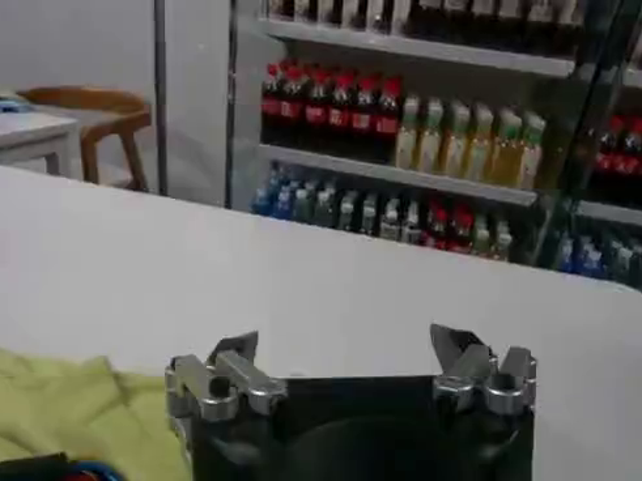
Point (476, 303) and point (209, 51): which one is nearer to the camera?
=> point (476, 303)
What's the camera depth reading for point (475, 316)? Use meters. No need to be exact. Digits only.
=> 0.5
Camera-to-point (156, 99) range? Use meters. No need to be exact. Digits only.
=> 2.0
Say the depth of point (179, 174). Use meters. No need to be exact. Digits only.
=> 2.2
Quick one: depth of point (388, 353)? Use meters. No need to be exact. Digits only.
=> 0.4
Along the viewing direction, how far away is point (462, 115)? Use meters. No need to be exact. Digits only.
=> 1.2
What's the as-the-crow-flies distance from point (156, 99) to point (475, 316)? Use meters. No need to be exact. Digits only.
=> 1.9
